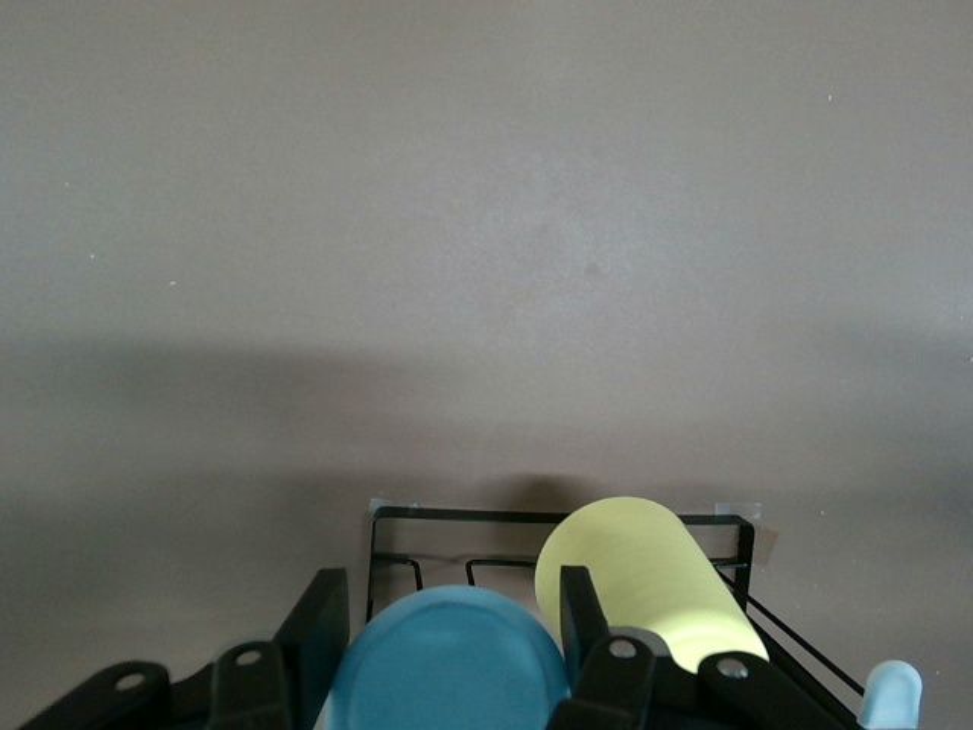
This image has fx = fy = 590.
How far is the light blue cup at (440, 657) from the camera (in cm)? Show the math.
Physical size ~ 4.9 cm
Endpoints: (342, 657), (561, 657)
Size in the image = 561 - 342 = 219 px
Distance = focal length * physical size / size in the image = 590 * 4.9 / 219 = 13.2 cm
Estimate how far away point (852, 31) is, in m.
0.340
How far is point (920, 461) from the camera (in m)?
0.380
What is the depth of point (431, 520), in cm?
33.7
